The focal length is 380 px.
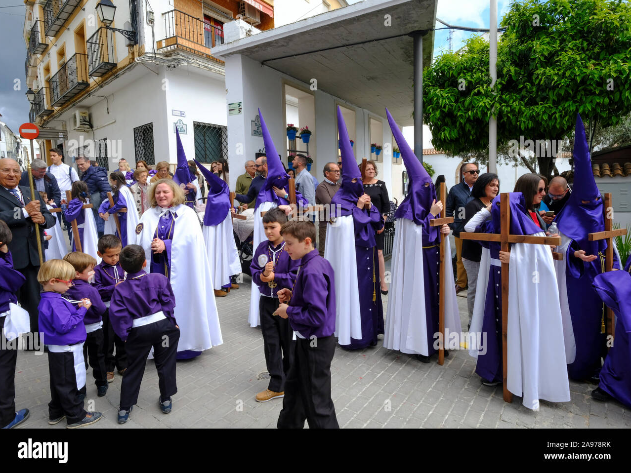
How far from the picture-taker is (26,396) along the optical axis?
3575 mm

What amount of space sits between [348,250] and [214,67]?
10591 mm

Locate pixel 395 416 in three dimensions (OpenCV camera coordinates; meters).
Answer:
(0.66, 1.49, 3.12)

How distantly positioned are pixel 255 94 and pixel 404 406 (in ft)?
26.0

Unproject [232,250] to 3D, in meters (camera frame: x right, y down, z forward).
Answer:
(-1.52, 0.26, 6.89)

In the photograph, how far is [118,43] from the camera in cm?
1322

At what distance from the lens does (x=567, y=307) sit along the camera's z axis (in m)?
3.64

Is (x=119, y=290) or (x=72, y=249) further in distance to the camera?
(x=72, y=249)

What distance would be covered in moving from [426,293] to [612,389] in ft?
5.64

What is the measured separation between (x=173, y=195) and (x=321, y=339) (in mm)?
2505

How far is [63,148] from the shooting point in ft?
68.4

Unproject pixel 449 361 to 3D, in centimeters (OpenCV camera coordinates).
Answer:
(147, 137, 414)

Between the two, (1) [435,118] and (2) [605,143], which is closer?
(1) [435,118]

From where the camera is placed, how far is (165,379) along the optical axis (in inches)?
127

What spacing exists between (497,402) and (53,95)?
2371cm

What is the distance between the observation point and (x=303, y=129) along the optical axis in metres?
11.7

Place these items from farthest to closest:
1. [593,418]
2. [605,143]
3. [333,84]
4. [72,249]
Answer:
[605,143]
[333,84]
[72,249]
[593,418]

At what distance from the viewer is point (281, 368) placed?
3.53 meters

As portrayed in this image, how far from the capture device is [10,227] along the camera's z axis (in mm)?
4255

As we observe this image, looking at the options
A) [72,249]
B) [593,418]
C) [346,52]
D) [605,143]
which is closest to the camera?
[593,418]

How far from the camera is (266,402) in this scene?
3.36m

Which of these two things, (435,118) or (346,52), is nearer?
(435,118)

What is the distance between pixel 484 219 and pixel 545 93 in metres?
4.28
